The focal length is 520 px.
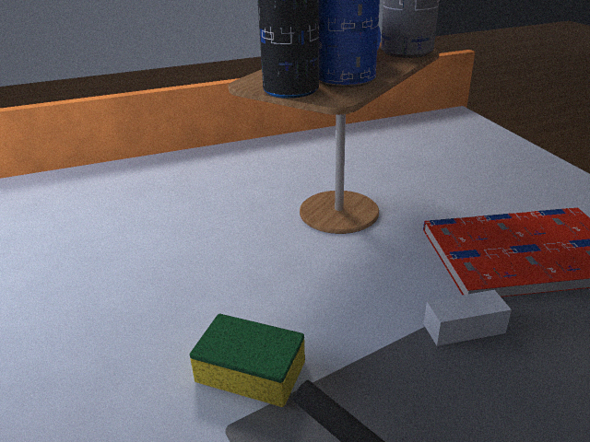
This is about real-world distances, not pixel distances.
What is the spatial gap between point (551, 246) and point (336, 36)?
397 mm

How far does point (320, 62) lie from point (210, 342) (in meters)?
0.344

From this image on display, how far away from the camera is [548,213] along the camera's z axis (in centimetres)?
76.9

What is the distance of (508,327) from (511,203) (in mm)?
298

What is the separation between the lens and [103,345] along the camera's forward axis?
58.8 cm

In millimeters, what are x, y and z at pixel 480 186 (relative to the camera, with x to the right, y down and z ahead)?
(312, -58, 880)

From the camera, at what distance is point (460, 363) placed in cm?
55.0

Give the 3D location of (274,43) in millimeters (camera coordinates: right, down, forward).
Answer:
(-22, -191, 563)

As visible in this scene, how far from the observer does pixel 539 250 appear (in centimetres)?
69.1

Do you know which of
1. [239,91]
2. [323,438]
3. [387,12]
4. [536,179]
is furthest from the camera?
[536,179]

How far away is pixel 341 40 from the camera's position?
0.590 meters

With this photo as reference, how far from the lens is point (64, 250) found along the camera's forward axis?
2.467 feet

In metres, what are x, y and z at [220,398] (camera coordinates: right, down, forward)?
(-0.074, 0.177, 0.522)

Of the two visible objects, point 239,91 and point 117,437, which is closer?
point 117,437

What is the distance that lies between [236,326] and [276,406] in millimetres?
91

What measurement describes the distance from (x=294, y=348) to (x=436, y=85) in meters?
0.835

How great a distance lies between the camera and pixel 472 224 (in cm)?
74.9

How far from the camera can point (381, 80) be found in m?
0.642

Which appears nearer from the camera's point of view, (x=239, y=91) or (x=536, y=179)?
(x=239, y=91)

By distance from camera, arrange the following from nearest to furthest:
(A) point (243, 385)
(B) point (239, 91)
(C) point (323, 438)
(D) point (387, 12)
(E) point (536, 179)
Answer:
1. (C) point (323, 438)
2. (A) point (243, 385)
3. (B) point (239, 91)
4. (D) point (387, 12)
5. (E) point (536, 179)

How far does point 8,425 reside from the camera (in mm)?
501

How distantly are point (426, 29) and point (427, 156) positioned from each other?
32.2cm
